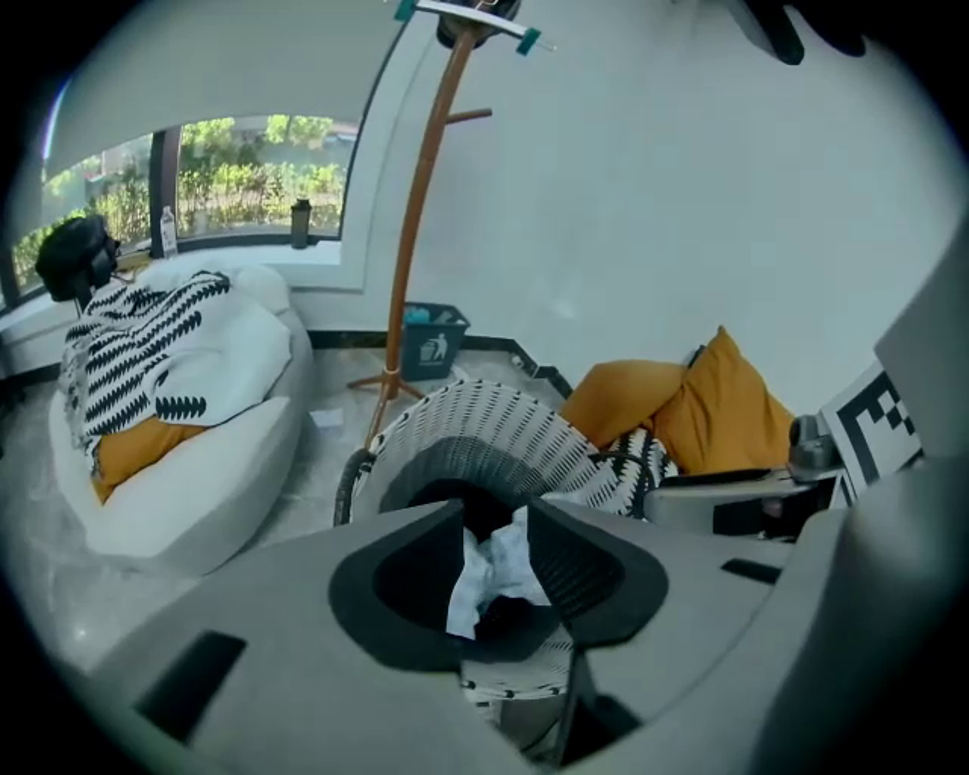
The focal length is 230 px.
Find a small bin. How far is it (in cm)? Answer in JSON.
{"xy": [435, 332], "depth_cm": 80.7}
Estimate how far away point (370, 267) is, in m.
0.756
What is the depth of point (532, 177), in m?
0.739
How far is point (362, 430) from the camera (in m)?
0.675
